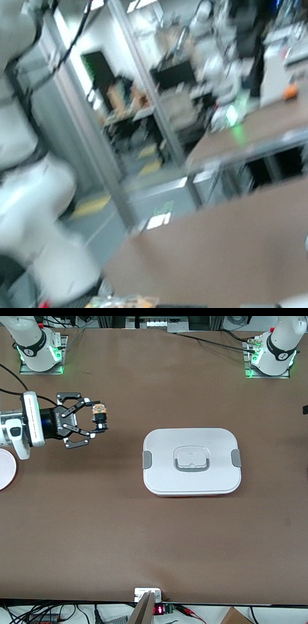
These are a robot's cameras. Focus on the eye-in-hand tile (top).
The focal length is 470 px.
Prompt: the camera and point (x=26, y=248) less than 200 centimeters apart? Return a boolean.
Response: true

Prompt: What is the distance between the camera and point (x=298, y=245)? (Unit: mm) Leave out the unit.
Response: 1047

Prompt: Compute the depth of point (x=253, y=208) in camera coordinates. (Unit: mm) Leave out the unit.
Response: 1394

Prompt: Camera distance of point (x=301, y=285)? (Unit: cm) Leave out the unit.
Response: 89.3

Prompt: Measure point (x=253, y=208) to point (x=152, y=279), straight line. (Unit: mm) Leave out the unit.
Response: 384

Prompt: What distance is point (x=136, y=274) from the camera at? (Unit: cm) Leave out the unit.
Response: 130.1

